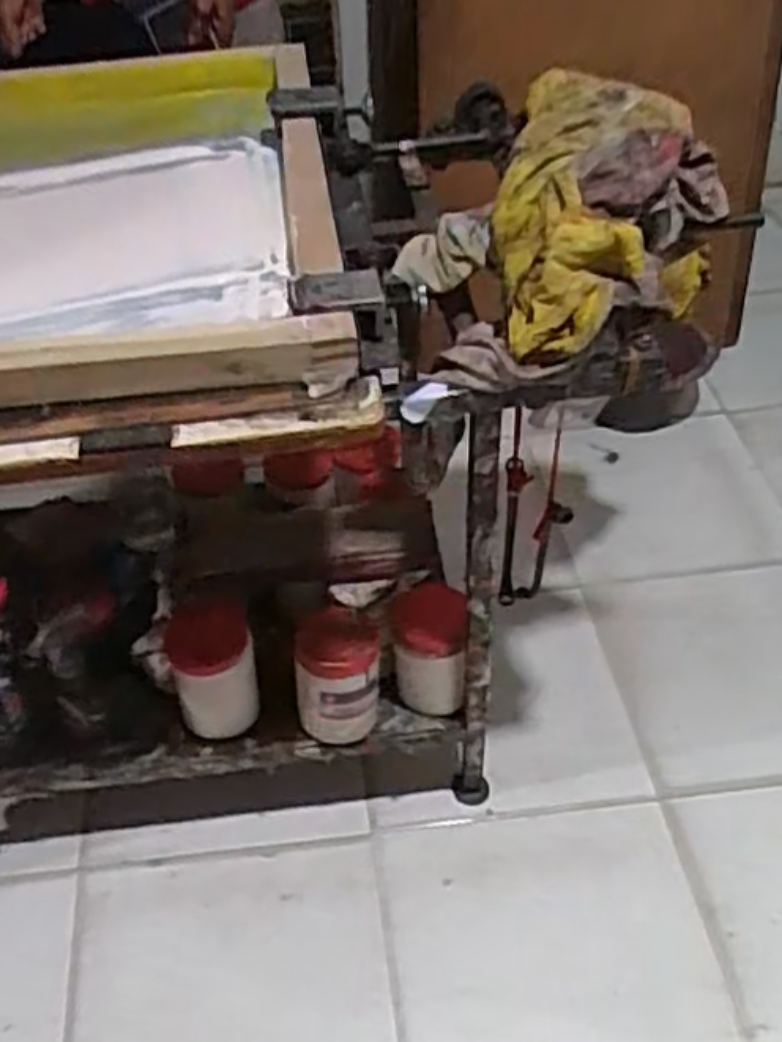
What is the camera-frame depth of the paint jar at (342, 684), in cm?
125.2
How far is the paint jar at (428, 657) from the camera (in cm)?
127.0
